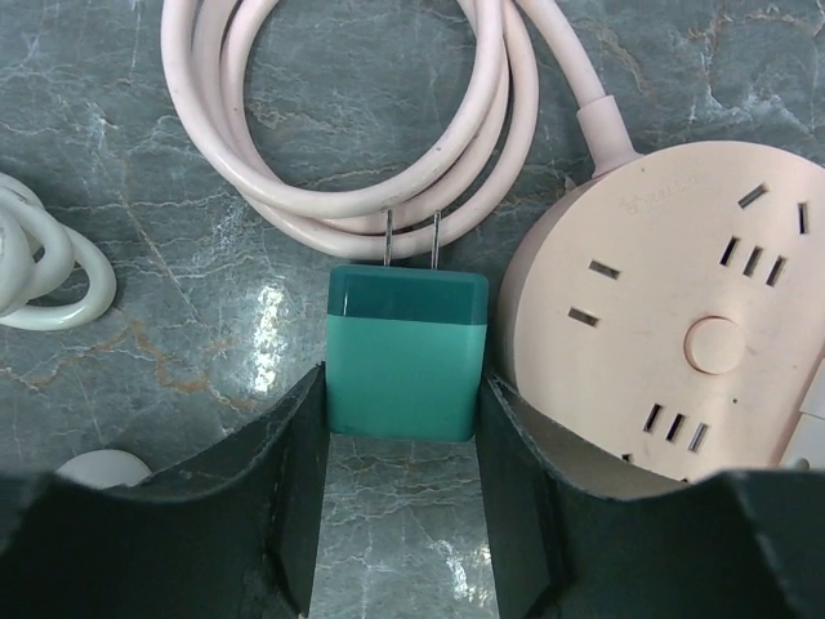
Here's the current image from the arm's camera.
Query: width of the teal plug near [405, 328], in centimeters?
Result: Roughly 4.0 cm.
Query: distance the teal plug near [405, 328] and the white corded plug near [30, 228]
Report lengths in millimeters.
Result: Roughly 98 mm.
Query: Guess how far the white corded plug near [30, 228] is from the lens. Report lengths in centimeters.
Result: Roughly 12.7 cm.
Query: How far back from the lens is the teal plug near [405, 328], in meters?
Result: Roughly 0.129 m.
